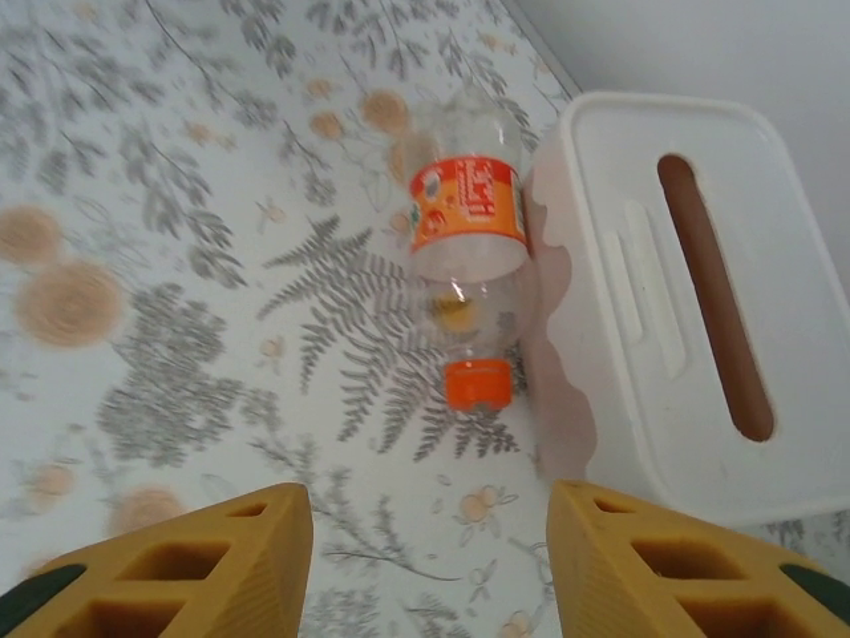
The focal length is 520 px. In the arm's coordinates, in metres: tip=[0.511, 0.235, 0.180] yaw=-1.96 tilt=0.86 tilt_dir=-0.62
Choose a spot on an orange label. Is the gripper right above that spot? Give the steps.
Orange label: at (461, 193)
Where the gripper would land: (340, 516)
Error right in the image: about 0.041 m
Error up in the image: about 0.138 m
Image right, in the arm's axes = (cos(yaw), sin(yaw)) = (cos(-1.96), sin(-1.96)) = (-0.379, -0.925)
Image up, in the arm's axes = (-sin(yaw), cos(yaw)) = (0.925, -0.379)
Move = error right * image right + error up * image up = 0.041 * (-0.379, -0.925) + 0.138 * (0.925, -0.379) = (0.112, -0.090) m
Goal = tip + move = (0.511, 0.235) + (0.112, -0.090) = (0.623, 0.145) m
Length of the move = sqrt(0.112^2 + (-0.090)^2) = 0.144 m
Lined up (within 0.02 m)? 0.144 >= 0.02, so no
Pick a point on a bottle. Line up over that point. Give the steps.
Bottle: at (470, 269)
Where the gripper would land: (340, 516)
Error right in the image: about 0.050 m
Error up in the image: about 0.108 m
Image right, in the arm's axes = (cos(yaw), sin(yaw)) = (cos(-1.96), sin(-1.96)) = (-0.379, -0.925)
Image up, in the arm's axes = (-sin(yaw), cos(yaw)) = (0.925, -0.379)
Move = error right * image right + error up * image up = 0.050 * (-0.379, -0.925) + 0.108 * (0.925, -0.379) = (0.081, -0.087) m
Goal = tip + move = (0.511, 0.235) + (0.081, -0.087) = (0.592, 0.148) m
Length of the move = sqrt(0.081^2 + (-0.087)^2) = 0.119 m
Lined up already (within 0.02 m)? 0.119 >= 0.02, so no
